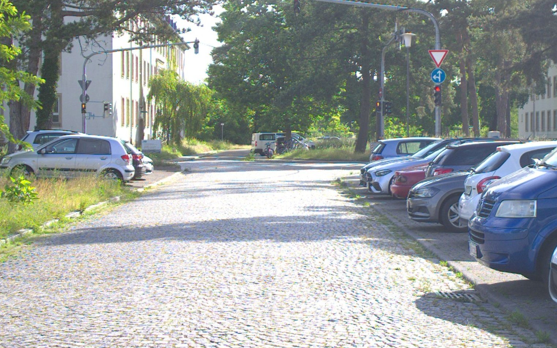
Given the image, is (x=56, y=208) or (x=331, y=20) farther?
(x=331, y=20)

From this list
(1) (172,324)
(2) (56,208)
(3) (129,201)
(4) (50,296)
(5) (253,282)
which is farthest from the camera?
(3) (129,201)

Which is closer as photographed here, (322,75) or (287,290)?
(287,290)

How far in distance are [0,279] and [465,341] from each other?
5974mm

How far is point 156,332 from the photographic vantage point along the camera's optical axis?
9.66 metres

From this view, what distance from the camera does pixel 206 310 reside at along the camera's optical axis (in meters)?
10.8

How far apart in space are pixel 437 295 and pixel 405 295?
398 mm

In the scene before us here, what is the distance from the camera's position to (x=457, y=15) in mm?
70816

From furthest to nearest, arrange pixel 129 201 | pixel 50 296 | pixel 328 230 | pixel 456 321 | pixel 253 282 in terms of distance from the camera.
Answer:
pixel 129 201 → pixel 328 230 → pixel 253 282 → pixel 50 296 → pixel 456 321

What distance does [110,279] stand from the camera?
43.5 ft

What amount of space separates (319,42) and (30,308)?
67.0 metres

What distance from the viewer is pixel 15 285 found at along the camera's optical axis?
1298 cm

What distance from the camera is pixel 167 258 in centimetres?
1522

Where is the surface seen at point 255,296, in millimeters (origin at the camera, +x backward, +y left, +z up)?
(-12072, 223, -1164)

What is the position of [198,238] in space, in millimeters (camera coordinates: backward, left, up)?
(-18023, 1141, -920)

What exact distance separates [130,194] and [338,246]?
14680 millimetres

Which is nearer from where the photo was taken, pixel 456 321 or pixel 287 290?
pixel 456 321

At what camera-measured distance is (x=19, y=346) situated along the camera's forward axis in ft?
30.1

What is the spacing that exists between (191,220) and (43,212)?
2544mm

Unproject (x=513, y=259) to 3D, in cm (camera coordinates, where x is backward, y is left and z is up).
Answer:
(-1227, -230, -83)

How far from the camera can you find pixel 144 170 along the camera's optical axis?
3794 centimetres

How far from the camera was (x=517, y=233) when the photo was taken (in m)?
12.2

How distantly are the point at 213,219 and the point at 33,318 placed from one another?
1167 centimetres
